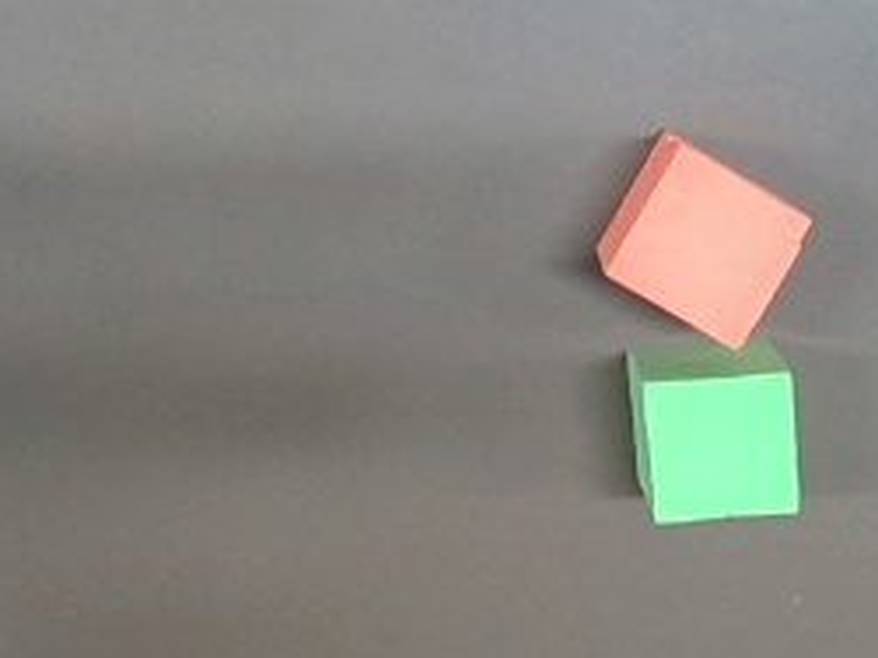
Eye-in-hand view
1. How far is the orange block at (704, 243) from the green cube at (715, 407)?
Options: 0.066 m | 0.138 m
0.066 m
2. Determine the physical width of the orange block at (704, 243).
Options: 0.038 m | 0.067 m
0.067 m
